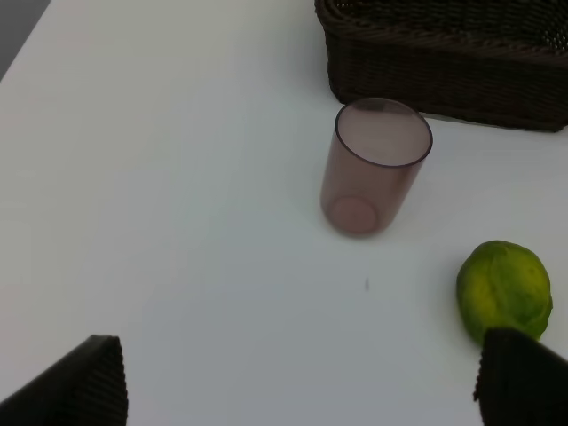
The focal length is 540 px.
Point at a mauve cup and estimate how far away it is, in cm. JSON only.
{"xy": [382, 144], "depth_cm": 40.5}
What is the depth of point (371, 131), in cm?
40.0
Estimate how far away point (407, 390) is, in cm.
36.5
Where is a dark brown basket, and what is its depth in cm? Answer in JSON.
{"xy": [482, 61], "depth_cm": 45.8}
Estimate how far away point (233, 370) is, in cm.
36.1
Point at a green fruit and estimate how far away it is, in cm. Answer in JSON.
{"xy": [503, 283], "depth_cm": 36.2}
